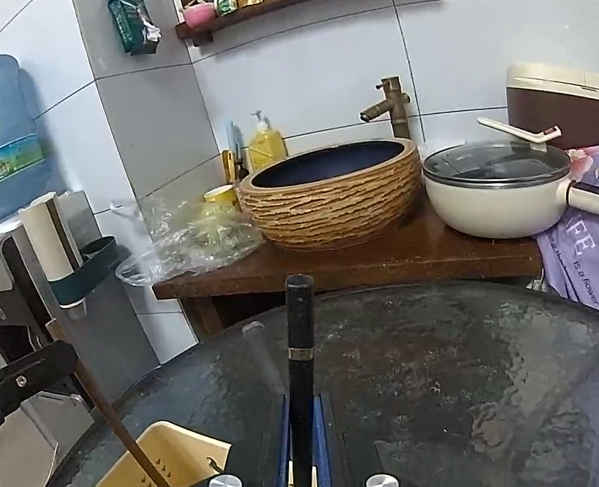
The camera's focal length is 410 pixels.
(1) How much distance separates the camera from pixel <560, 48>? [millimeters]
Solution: 791 millimeters
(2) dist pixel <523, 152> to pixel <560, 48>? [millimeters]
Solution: 435 millimeters
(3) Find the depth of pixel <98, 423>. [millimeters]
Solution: 479 millimeters
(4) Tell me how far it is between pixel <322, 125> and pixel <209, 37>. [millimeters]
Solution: 416 millimeters
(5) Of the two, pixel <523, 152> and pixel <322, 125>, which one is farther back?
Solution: pixel <322, 125>
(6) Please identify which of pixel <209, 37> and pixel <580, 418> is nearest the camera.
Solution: pixel <580, 418>
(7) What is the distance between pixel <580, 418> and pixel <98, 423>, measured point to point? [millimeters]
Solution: 590 millimeters
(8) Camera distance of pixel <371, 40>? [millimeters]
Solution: 950 millimeters
